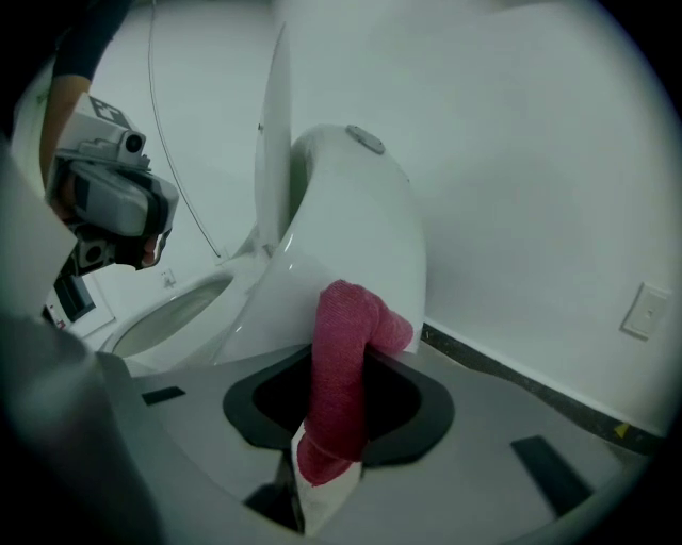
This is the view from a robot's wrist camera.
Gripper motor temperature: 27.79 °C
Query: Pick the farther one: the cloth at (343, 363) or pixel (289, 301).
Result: pixel (289, 301)
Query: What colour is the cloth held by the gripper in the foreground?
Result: Pinkish red
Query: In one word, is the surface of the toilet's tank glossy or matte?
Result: Glossy
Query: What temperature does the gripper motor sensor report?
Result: The gripper motor temperature is 27.79 °C.
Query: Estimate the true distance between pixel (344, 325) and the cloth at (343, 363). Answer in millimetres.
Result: 22
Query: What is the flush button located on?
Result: The flush button is on top of the toilet's tank.
